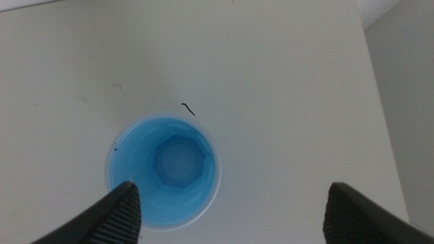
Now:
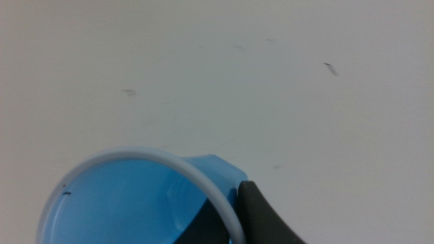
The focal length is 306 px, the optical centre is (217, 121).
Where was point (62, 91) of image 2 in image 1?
out of view
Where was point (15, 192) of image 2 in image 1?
out of view
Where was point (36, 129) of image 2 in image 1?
out of view
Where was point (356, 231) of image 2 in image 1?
out of view
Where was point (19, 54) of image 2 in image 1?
out of view
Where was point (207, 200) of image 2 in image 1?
on the gripper
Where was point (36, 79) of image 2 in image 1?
out of view
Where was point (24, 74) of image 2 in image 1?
out of view
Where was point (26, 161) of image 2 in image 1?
out of view
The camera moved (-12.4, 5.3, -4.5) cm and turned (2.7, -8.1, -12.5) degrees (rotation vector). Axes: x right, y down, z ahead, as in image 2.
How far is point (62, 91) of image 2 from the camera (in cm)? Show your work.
Match in image 1: out of view, so can't triangulate
Depth by eye ≈ 35.5 cm
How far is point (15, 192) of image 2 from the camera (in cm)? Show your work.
Match in image 1: out of view, so can't triangulate
Depth by eye ≈ 35.1 cm
